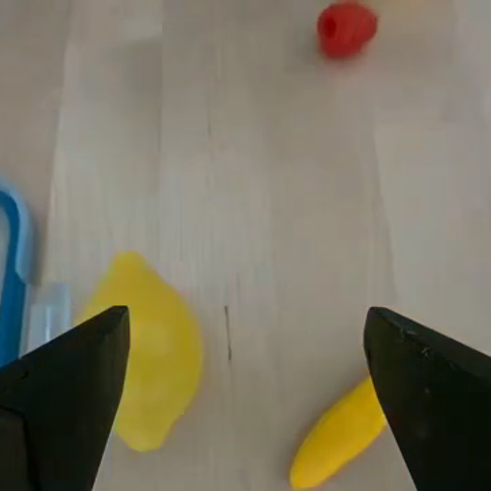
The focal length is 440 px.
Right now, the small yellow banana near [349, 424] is 62 millimetres from the gripper tips.
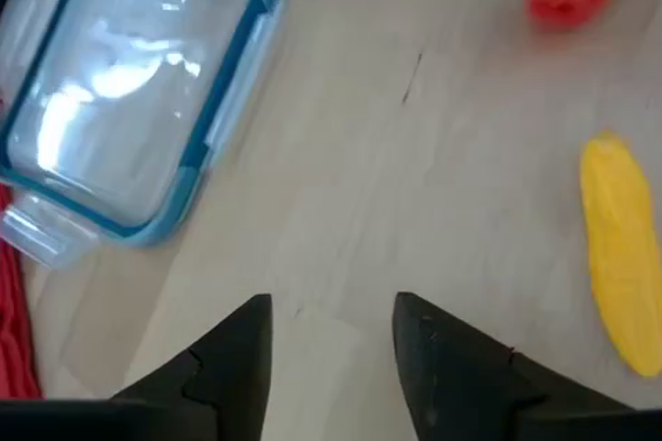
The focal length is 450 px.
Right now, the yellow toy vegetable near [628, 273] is 81 millimetres from the gripper tips.
